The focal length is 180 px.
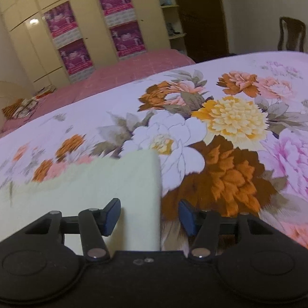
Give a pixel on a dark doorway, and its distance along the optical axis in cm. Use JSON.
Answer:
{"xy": [202, 28], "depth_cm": 232.5}

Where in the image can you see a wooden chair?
(292, 34)

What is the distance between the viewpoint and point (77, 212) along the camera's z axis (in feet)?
0.59

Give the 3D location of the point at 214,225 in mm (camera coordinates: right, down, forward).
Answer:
(30, 34, 77)

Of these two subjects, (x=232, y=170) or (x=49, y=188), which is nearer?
(x=232, y=170)

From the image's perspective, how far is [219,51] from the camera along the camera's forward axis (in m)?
2.64

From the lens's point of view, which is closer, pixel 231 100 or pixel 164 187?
pixel 164 187

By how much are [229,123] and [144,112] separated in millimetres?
143

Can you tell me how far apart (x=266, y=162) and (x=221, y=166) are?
5.6cm

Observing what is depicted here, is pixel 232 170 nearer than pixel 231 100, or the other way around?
pixel 232 170

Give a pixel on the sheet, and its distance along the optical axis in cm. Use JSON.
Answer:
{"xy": [260, 142], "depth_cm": 19.2}

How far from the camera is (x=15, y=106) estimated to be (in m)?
1.50

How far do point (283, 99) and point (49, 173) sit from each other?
1.373 feet

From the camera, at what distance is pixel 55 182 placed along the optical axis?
229 mm

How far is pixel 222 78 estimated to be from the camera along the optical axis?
327 mm

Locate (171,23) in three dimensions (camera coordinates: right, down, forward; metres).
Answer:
(0.276, -2.046, 2.192)

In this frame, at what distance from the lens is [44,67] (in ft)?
6.47

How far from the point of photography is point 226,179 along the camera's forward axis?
0.17m

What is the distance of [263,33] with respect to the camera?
5.470ft

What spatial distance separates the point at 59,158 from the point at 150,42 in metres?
2.37
